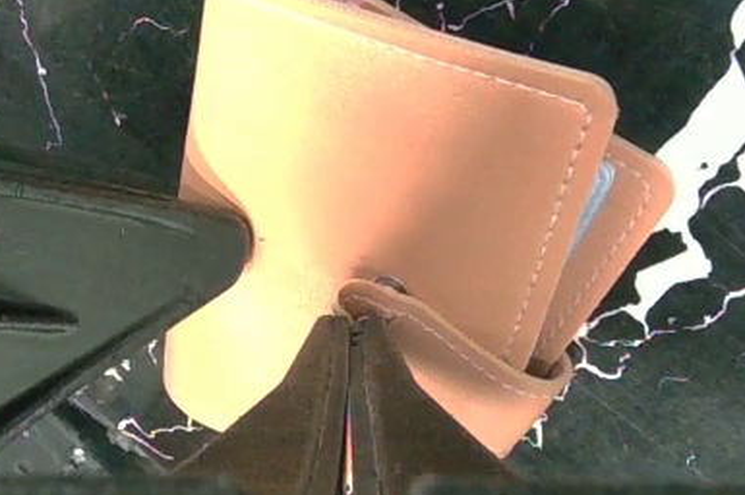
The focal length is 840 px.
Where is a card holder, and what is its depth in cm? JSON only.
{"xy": [409, 149], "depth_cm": 12.9}
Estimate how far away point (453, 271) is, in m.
0.139
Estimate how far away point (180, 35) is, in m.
0.161
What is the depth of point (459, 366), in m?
0.145
